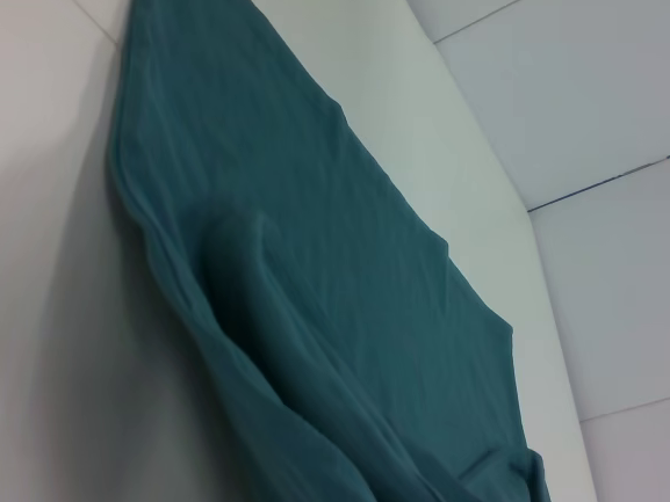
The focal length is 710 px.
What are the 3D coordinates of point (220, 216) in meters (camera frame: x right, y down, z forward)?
(-0.055, -0.017, 0.335)

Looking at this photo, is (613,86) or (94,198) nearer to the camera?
(94,198)

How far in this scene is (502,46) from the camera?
976 millimetres

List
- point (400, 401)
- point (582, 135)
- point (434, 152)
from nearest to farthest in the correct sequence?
point (400, 401) → point (434, 152) → point (582, 135)

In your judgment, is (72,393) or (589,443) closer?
(72,393)

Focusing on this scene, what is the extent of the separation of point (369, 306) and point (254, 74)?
6.39 inches

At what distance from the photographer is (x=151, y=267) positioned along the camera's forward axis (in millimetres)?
277

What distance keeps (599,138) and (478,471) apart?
0.730 m

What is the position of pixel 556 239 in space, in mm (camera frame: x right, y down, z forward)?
(363, -19, 1166)

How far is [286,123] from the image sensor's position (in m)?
0.441

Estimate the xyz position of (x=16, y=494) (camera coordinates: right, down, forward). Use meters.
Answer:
(-0.087, 0.067, 0.196)

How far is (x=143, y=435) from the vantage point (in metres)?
0.244

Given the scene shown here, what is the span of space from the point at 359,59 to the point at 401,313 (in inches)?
10.09

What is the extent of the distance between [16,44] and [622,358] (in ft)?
3.089

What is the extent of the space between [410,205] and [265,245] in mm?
274

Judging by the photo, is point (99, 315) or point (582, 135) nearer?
point (99, 315)

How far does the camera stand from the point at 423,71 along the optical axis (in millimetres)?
853

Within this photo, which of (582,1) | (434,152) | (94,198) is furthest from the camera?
(582,1)

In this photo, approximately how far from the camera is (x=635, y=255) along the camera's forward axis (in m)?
1.080

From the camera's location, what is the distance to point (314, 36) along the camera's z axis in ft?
1.802

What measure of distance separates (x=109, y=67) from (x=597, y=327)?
2.997 ft

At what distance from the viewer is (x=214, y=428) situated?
10.98 inches

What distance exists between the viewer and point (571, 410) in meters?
0.957
